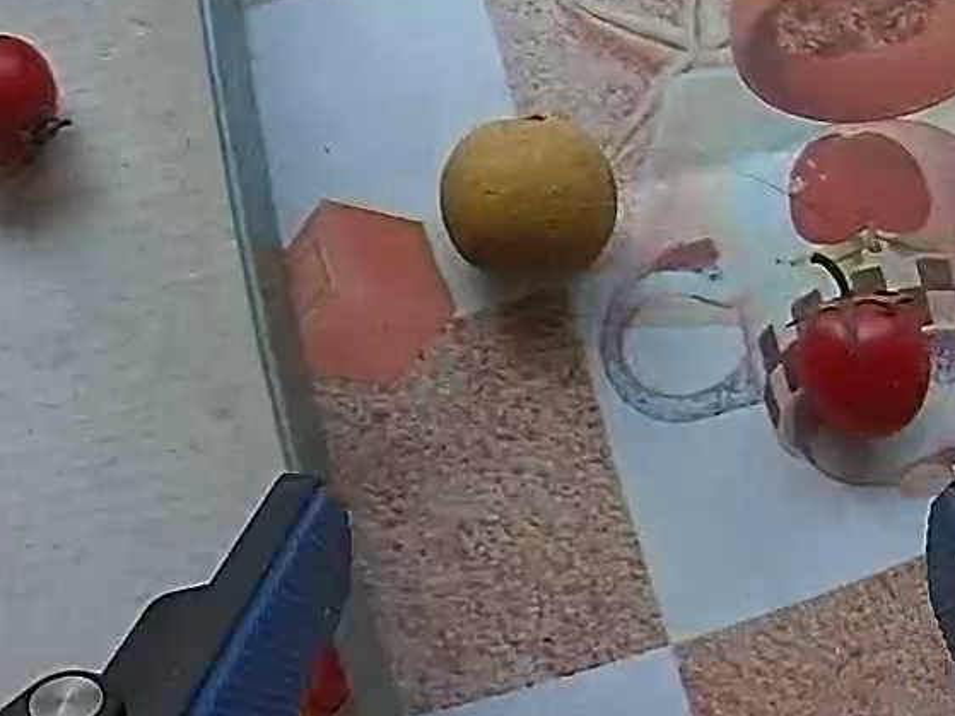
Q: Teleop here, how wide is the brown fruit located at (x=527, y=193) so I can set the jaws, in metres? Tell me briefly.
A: The width of the brown fruit located at (x=527, y=193) is 0.027 m.
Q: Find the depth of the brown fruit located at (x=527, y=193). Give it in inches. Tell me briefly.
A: In this image, the depth of the brown fruit located at (x=527, y=193) is roughly 6.2 in.
